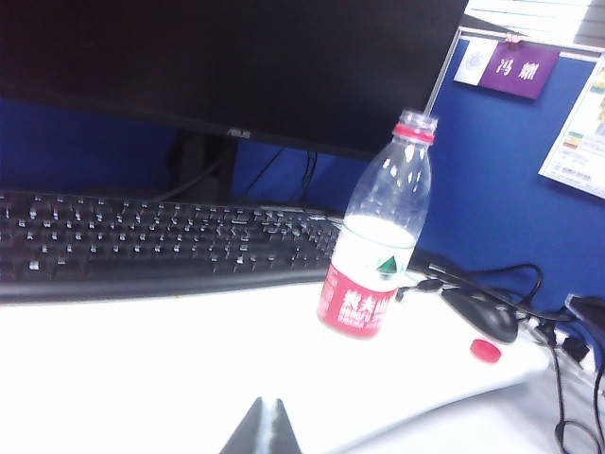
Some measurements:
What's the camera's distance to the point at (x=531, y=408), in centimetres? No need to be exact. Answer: 49 cm
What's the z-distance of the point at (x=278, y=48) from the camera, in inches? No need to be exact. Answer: 19 in
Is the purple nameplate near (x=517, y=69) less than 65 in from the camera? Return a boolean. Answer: true
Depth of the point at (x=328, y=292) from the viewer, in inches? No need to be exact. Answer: 14 in
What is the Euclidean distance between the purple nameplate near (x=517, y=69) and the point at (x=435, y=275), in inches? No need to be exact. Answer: 16 in
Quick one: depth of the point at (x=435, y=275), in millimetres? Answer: 646 mm
